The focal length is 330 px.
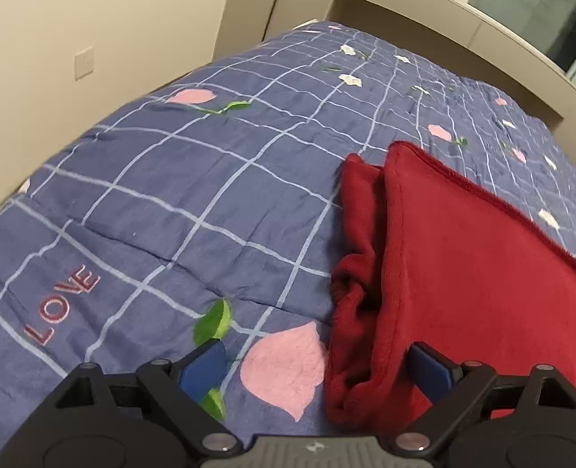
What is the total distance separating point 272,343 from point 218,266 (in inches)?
2.16

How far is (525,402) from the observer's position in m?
0.06

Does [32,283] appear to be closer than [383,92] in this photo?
Yes

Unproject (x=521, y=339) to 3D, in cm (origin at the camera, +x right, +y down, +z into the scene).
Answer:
(16.2, 7.0, 17.9)

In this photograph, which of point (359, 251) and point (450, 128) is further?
point (450, 128)

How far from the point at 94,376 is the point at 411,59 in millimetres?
1097

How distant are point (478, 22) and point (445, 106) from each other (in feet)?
3.69

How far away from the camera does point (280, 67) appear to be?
1.466 ft

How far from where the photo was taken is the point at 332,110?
15.10 inches

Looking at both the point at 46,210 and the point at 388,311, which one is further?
the point at 46,210

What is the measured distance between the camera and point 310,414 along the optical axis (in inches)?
5.30

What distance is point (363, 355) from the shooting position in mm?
152

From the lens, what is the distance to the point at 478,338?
0.17 meters

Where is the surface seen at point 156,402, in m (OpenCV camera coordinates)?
(-0.035, 0.042, 0.072)

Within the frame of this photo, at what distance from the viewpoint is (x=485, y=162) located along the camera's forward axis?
0.45 meters

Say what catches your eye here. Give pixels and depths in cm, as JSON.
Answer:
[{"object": "blue checked bedspread", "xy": [158, 208], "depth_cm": 19.9}, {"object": "dark red folded garment", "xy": [491, 292], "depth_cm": 19.9}]

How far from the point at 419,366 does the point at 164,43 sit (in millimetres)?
1544

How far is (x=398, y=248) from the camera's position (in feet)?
0.60
